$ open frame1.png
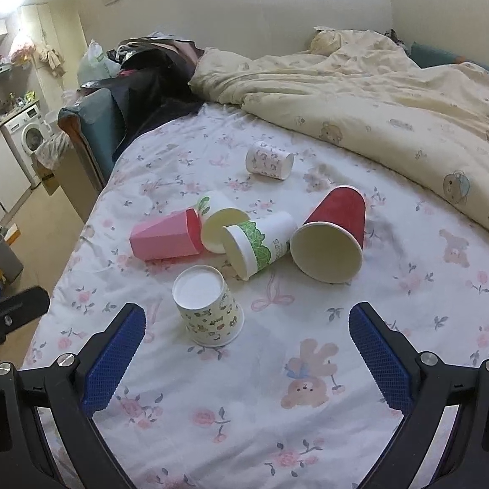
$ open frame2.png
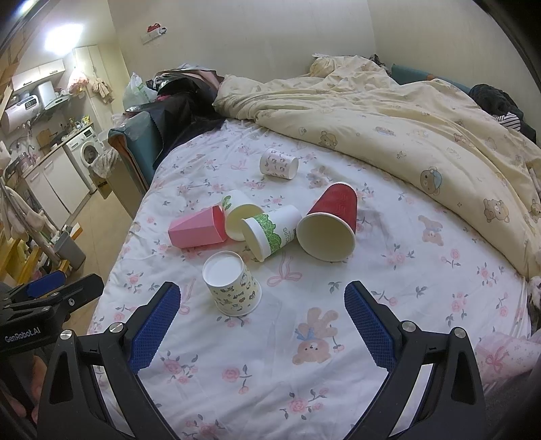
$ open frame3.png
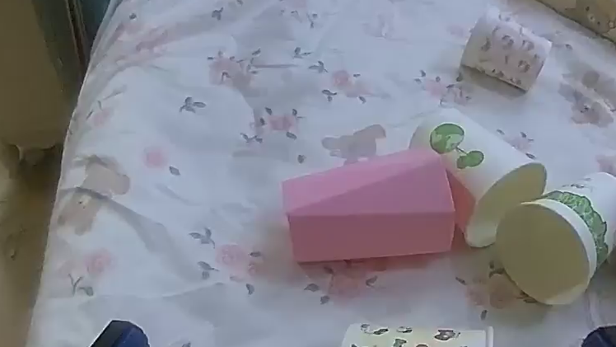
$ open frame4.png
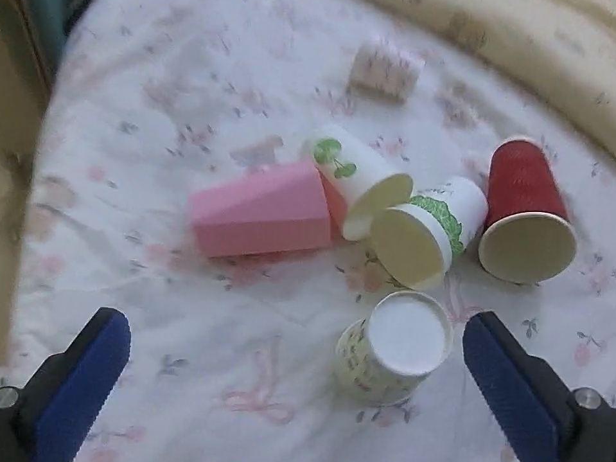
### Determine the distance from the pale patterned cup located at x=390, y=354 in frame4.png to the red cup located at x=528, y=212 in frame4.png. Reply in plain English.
My estimate is 15.4 centimetres.

